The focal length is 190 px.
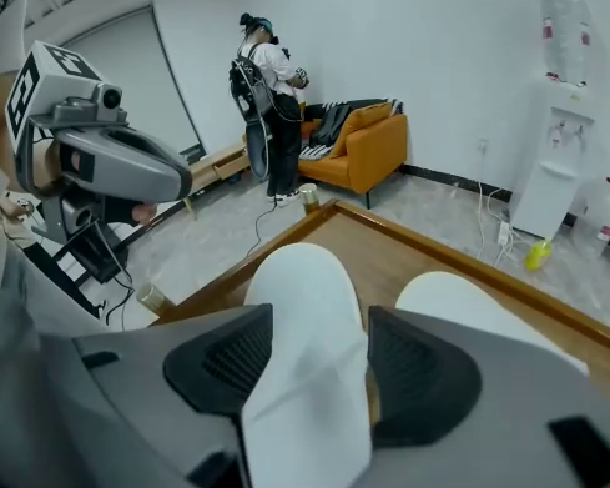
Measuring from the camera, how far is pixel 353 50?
3.273ft

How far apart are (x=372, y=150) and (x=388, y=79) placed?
0.683 metres

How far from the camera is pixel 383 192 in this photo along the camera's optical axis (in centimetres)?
136.7

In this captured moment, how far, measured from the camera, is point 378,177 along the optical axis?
119.2 cm

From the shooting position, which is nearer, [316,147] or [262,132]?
[262,132]

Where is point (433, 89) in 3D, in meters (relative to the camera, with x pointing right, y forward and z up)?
(0.862, 0.831, 1.014)

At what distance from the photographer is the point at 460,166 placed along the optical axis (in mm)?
1043

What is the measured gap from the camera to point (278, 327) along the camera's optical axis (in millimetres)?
159

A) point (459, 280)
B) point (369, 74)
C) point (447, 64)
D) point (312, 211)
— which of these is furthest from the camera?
point (369, 74)

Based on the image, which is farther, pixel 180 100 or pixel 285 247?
pixel 180 100

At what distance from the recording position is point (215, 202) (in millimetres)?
2052

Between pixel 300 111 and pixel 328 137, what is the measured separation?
300mm

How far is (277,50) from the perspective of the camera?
85.0 centimetres

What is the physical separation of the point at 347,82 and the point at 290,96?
65.0cm

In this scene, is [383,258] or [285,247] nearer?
[383,258]

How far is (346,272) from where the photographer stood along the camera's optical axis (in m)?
0.177

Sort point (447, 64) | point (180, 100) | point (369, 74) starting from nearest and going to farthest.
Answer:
point (447, 64) → point (369, 74) → point (180, 100)

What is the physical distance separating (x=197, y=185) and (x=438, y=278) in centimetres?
209.6

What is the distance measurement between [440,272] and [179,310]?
264 mm

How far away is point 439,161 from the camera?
1.159 metres

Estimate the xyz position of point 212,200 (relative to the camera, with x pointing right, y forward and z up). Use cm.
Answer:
(-113.6, 213.4, 50.9)

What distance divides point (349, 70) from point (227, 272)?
1.827 metres

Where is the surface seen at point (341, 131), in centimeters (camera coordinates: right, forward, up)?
(22.4, 103.0, 70.2)
